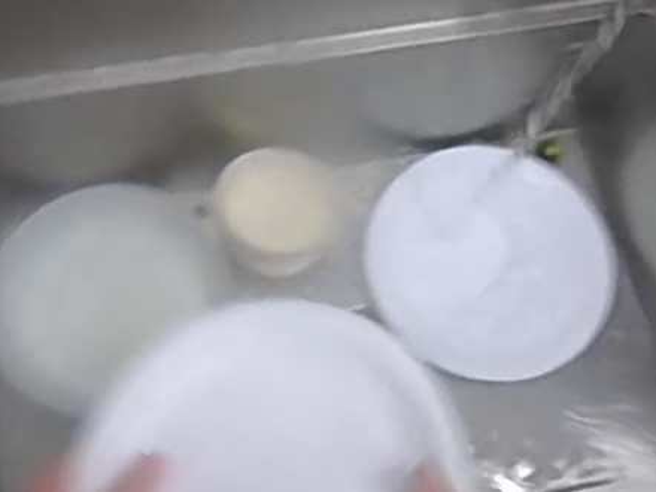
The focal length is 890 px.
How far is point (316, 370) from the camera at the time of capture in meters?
0.55

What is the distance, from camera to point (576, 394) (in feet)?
2.69

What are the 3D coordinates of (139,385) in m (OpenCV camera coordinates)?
(-0.118, 0.087, 0.559)

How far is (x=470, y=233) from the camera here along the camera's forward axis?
84.7 cm

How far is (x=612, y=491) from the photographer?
2.586ft

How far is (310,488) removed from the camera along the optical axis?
1.729ft

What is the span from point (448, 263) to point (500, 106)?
0.16 meters

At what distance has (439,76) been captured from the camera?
0.85 metres

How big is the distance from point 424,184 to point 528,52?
15.7 centimetres

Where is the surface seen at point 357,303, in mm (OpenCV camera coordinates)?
(27, 54, 832)

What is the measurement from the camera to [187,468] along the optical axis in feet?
1.77

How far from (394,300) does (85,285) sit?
29.0 cm

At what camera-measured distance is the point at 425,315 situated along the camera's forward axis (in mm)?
819

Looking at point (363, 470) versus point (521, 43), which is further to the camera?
point (521, 43)

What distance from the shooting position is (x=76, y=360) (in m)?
0.84

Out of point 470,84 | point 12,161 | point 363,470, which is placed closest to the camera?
point 363,470

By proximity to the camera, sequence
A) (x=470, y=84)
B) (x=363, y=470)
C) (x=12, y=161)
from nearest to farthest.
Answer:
(x=363, y=470), (x=12, y=161), (x=470, y=84)

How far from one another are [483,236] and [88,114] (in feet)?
1.25

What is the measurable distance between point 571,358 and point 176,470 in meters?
0.42

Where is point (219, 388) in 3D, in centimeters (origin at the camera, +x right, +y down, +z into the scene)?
(-6.7, 8.8, 55.5)

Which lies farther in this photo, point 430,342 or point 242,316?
point 430,342

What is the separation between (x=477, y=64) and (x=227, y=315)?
1.351 ft

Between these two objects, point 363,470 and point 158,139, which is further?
point 158,139
